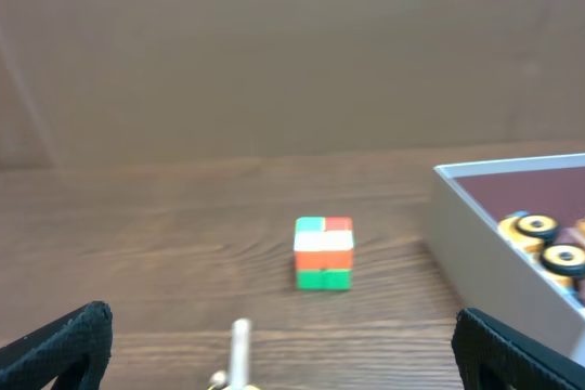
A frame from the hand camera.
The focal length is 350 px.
from the fingertips, is the colour cube at [323, 238] under 40 centimetres away
Yes
